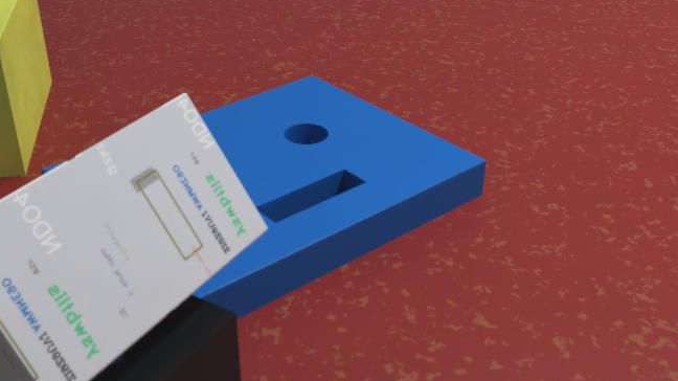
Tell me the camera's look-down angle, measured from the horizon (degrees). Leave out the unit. 32
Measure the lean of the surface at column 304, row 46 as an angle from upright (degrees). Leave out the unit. 90
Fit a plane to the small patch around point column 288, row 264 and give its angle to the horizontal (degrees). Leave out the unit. 90
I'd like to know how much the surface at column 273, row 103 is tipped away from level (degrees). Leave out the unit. 0
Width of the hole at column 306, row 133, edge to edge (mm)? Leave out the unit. 21
